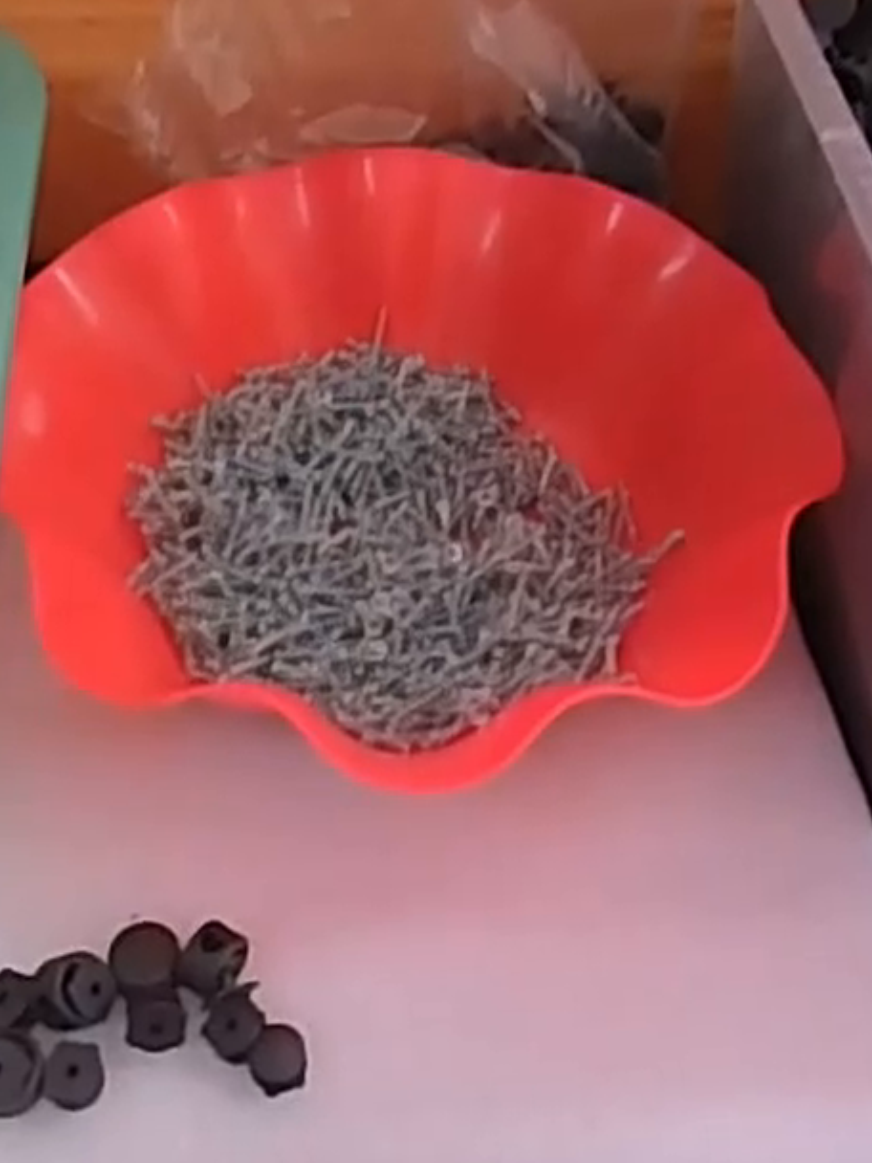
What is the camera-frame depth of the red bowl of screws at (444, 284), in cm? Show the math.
Edge pixels: (0, 469), (842, 469)
Actual size across the line of sight ≈ 23.8 cm
Size in the image = 842 − 0 = 842 px
Focal length ≈ 1420 px
Distance = focal length × actual size / size in the image = 1420 × 23.8 / 842 = 40.1 cm
